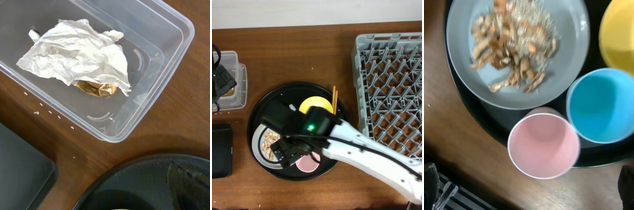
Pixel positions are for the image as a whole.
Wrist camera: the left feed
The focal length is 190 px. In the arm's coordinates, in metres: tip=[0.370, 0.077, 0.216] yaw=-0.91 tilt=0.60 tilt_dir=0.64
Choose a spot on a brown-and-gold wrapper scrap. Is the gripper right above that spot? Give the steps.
Brown-and-gold wrapper scrap: pixel (97, 88)
Going straight down, the gripper lands at: (74, 145)
Gap right in the picture ≈ 0.036 m
Gap up in the picture ≈ 0.091 m
Picture right, in the arm's axes = (cos(yaw), sin(yaw)) = (cos(-0.91), sin(-0.91)) = (0.614, -0.790)
Picture up, in the arm's axes = (-sin(yaw), cos(yaw)) = (0.790, 0.614)
Move = gap right × picture right + gap up × picture up = 0.036 × (0.614, -0.790) + 0.091 × (0.790, 0.614) = (0.094, 0.027) m
New position = tip + move = (0.370, 0.077) + (0.094, 0.027) = (0.464, 0.104) m
Length of the move = √(0.094² + 0.027²) = 0.098 m
Lined up (within 0.02 m)? 0.098 ≥ 0.02, so no
